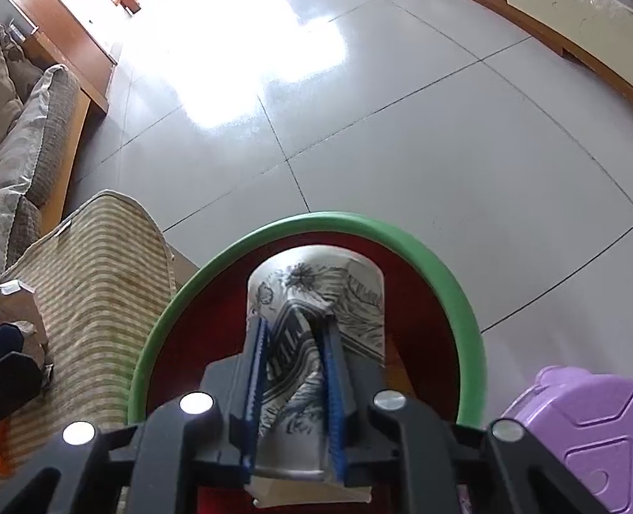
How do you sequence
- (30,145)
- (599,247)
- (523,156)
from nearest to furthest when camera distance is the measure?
(599,247), (523,156), (30,145)

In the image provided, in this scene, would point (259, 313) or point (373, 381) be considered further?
point (259, 313)

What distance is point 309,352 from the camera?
0.106 metres

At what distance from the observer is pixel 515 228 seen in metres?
0.657

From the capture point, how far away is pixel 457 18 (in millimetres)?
1000

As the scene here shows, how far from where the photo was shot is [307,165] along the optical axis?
931 millimetres

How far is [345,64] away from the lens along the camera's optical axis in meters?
1.081

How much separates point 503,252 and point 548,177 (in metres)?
0.196

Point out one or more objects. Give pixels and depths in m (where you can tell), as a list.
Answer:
- bin [460, 314]: 0.199 m
- striped cushion [94, 276]: 0.318 m
- purple plastic stool [606, 441]

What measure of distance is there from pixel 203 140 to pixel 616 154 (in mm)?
1150

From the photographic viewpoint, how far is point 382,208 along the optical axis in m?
0.792

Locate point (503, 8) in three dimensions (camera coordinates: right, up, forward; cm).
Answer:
(56.3, 71.0, 87.0)

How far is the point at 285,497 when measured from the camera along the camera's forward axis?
10.7cm

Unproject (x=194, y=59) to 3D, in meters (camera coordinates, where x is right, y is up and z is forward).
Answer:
(-0.545, 0.891, 1.539)

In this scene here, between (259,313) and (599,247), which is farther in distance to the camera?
(599,247)

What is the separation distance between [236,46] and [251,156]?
0.748 metres

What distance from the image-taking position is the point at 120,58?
2.113m

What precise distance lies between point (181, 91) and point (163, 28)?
110.0cm
